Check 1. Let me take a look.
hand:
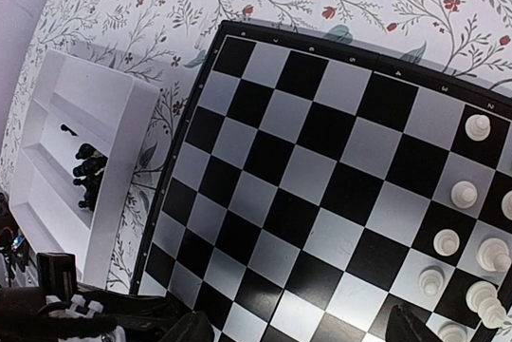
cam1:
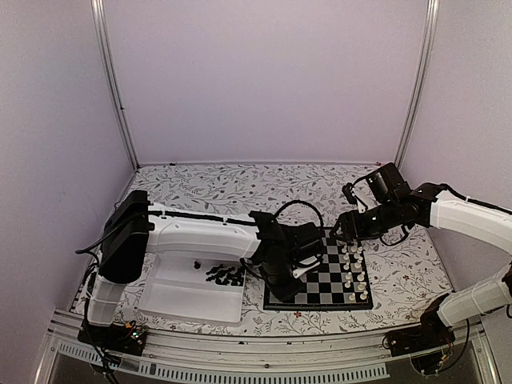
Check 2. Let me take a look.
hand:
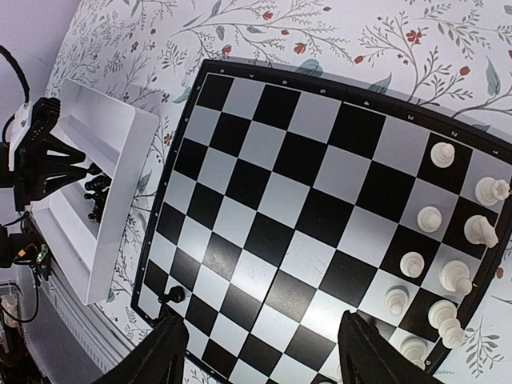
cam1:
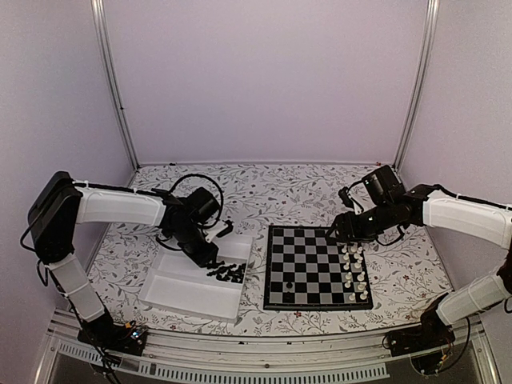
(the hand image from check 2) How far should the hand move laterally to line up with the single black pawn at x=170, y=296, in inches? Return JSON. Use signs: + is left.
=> {"left_in": 3.1}
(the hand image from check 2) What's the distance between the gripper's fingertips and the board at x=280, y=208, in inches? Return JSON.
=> {"answer_in": 4.3}
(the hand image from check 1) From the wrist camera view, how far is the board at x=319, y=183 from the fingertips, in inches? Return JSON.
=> {"answer_in": 4.9}
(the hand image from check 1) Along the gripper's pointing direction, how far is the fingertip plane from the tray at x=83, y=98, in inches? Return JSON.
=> {"answer_in": 11.7}
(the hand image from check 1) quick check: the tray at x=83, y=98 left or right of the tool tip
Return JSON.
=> {"answer": "left"}
